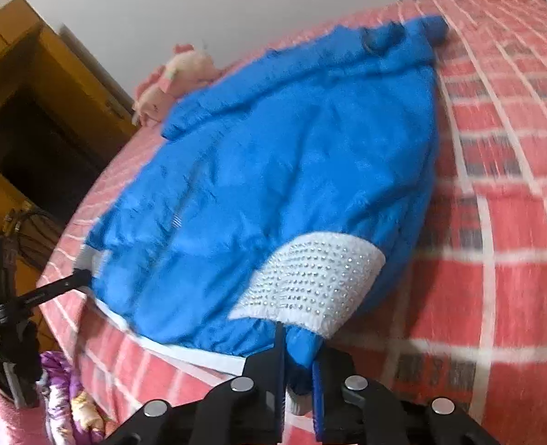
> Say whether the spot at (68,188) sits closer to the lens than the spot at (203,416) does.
no
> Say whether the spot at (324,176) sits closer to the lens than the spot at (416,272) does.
no
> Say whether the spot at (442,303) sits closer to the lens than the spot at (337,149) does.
yes
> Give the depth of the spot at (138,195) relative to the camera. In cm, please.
35.2 cm
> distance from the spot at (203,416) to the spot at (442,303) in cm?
11.2 cm
